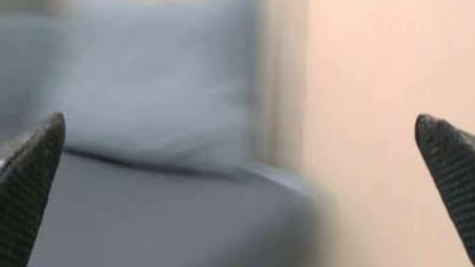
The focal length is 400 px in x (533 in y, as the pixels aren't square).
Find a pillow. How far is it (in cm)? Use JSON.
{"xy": [152, 83], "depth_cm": 102.8}
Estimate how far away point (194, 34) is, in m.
1.049
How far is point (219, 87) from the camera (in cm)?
100.9
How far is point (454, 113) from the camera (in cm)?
77.7
